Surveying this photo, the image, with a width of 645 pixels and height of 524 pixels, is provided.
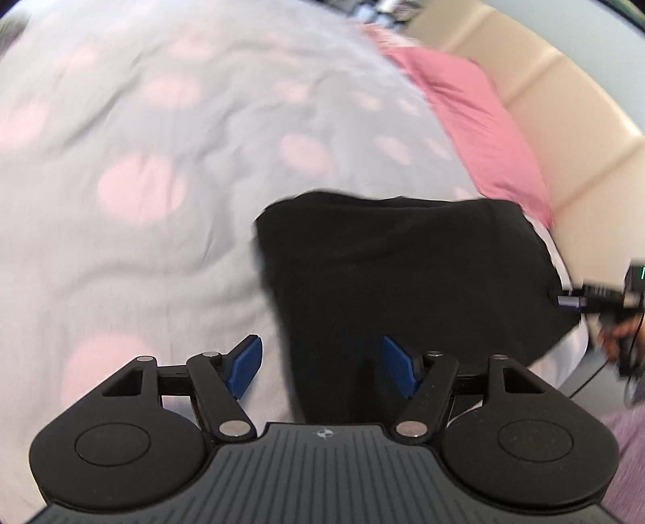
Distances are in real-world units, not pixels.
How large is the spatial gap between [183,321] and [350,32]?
118.4 centimetres

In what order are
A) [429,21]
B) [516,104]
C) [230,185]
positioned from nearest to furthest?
[230,185], [516,104], [429,21]

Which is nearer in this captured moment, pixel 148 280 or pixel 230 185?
pixel 148 280

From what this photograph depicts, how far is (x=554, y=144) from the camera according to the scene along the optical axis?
75.8 centimetres

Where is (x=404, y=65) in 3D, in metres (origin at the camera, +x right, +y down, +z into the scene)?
(0.289, -0.738, 0.883)

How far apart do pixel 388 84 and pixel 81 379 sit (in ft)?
2.674

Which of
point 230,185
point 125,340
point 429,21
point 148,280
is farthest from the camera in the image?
point 429,21

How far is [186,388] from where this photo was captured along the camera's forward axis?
8.7cm

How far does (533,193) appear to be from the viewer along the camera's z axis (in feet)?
2.311

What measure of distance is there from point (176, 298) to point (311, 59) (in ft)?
1.832

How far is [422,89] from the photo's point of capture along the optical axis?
2.707 ft

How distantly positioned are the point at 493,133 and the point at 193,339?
2.918 feet

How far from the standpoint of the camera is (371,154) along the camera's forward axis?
0.397m

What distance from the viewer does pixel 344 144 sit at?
374 millimetres

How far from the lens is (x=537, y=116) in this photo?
797 mm

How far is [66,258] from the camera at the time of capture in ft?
0.472

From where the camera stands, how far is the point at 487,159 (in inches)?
25.90

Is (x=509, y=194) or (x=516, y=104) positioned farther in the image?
(x=516, y=104)

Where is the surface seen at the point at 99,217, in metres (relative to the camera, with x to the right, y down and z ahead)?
(-0.159, -0.037, 0.168)

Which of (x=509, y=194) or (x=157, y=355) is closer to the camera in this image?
(x=157, y=355)

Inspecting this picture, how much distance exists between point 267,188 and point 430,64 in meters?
0.954

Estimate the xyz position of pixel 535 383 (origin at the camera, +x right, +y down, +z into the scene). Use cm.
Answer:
(6.5, 3.5, 7.1)

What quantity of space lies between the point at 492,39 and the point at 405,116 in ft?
3.146
